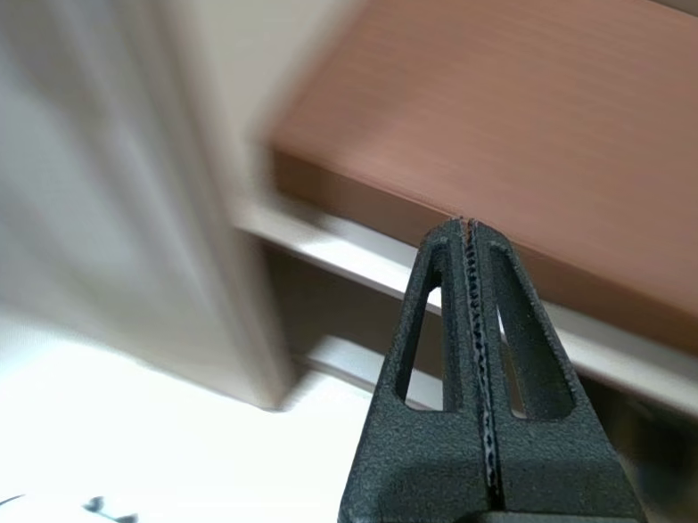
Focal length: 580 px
closer to viewer point (153,62) vs the bench cushion at (620,151): Point (153,62).
sensor-to-point (625,200) distance: 56.8 cm.
point (5,255) range from camera: 75.7 cm.
point (153,62) distance from the bench cushion at (620,151): 47.5 cm.
point (309,387) camera distance: 99.6 cm.
point (234,89) camera distance: 74.8 cm.
